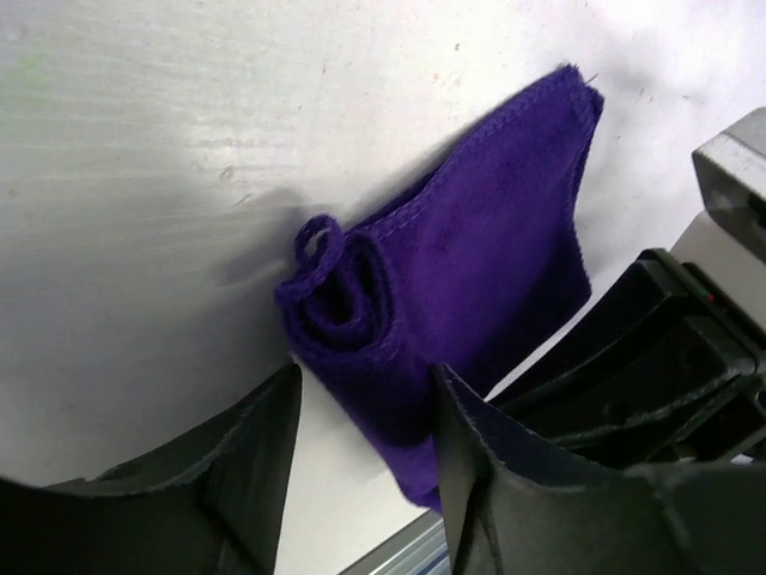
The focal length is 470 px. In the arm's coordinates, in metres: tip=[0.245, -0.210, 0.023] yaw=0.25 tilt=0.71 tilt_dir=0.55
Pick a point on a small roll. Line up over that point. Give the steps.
Small roll: pixel (341, 300)
Spot straight below the gripper: (365, 368)
Offset right in the image ≈ -0.006 m
Offset up in the image ≈ 0.029 m
Image right, in the arm's axes = (cos(yaw), sin(yaw)) = (cos(0.25), sin(0.25)) = (0.969, 0.247)
Image up, in the arm's axes = (-sin(yaw), cos(yaw)) = (-0.247, 0.969)
Move = offset right × image right + offset up × image up = -0.006 × (0.969, 0.247) + 0.029 × (-0.247, 0.969) = (-0.013, 0.027) m
Target = tip + move = (0.245, -0.210) + (-0.013, 0.027) = (0.232, -0.183) m
Length of the move = √((-0.013)² + 0.027²) = 0.030 m
Lined up already (within 0.02 m)? 0.030 ≥ 0.02, so no
